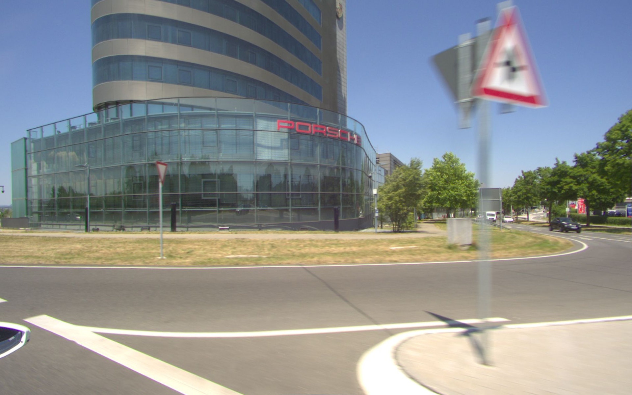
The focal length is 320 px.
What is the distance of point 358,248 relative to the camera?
12911 mm

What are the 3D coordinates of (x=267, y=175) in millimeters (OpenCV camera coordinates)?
(-3709, -2029, 24522)

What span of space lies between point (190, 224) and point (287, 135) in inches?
369

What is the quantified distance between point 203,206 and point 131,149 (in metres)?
7.26

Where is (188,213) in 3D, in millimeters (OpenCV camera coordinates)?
(-9340, 715, 23528)

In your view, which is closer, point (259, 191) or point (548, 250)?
point (548, 250)

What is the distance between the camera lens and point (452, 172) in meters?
65.4

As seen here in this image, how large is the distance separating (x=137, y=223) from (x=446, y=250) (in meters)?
22.4

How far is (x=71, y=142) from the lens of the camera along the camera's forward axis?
27.9 metres

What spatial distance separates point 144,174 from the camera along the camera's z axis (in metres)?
24.4

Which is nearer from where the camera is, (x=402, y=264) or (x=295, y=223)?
(x=402, y=264)

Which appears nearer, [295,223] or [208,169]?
[208,169]

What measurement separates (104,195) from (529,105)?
29354 millimetres

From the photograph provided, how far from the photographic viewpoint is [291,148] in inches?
971

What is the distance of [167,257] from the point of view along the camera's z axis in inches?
388

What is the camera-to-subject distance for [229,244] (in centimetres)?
1355

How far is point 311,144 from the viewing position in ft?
84.0

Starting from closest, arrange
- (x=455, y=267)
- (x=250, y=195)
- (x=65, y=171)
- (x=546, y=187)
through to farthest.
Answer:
(x=455, y=267) → (x=250, y=195) → (x=65, y=171) → (x=546, y=187)

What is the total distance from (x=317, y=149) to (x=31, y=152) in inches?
1428

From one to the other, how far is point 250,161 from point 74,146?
17264 mm

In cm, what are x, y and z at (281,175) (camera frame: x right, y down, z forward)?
(-269, -206, 2507)

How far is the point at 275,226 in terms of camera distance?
2450 cm

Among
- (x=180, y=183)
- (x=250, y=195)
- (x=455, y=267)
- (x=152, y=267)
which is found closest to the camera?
(x=152, y=267)
